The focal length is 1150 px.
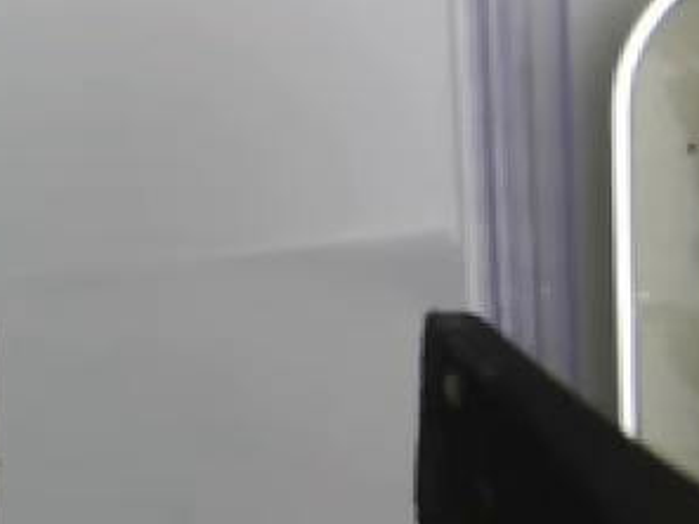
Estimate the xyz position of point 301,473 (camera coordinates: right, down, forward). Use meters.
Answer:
(-0.011, 0.046, 0.260)

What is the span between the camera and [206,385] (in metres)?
0.25

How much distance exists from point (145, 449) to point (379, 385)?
0.172ft

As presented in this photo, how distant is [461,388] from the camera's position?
106 millimetres

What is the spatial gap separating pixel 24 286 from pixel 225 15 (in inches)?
2.82

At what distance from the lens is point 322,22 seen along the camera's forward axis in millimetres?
234

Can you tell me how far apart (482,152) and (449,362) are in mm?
141

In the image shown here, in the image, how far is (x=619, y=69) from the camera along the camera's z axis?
237mm

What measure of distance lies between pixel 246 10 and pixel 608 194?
0.08 m

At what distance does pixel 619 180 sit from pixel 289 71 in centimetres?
7.0

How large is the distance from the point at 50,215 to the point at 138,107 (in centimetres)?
3.0

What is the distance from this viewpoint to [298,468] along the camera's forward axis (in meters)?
0.26

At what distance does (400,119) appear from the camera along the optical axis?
0.24 meters

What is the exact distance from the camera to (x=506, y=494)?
97 mm

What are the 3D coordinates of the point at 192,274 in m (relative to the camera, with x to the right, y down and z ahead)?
(-0.033, 0.003, 0.245)

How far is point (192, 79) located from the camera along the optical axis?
0.768 feet

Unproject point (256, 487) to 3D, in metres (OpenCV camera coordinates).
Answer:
(-0.021, 0.049, 0.260)

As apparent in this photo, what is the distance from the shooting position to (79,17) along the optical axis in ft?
0.75
